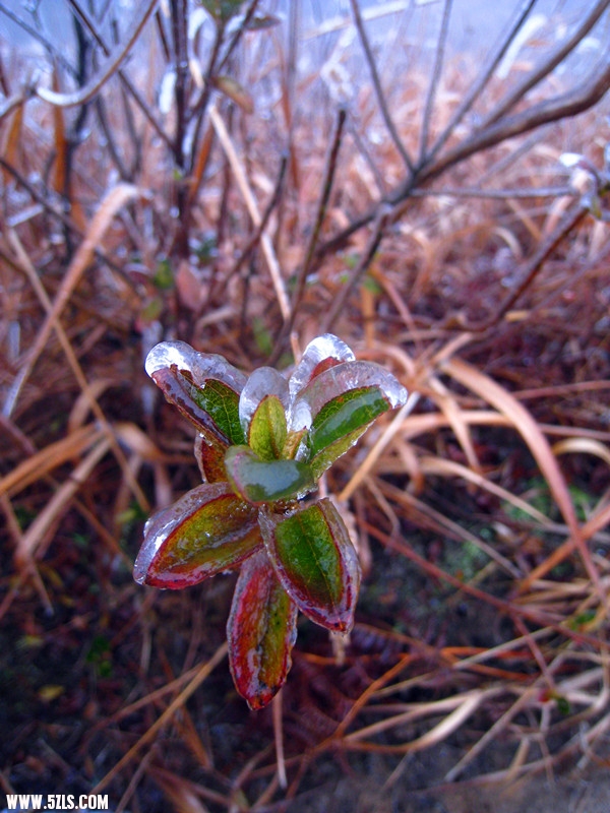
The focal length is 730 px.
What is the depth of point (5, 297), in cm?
34.1
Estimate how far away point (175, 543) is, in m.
0.131
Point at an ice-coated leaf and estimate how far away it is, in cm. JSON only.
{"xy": [259, 632], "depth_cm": 13.7}
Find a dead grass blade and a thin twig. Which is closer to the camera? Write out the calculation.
Dead grass blade: at (252, 211), depth ≈ 29.7 cm
Thin twig: at (312, 236), depth ≈ 24.5 cm
Comparison: 24.5 < 29.7
Answer: thin twig
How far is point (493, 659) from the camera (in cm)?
30.4
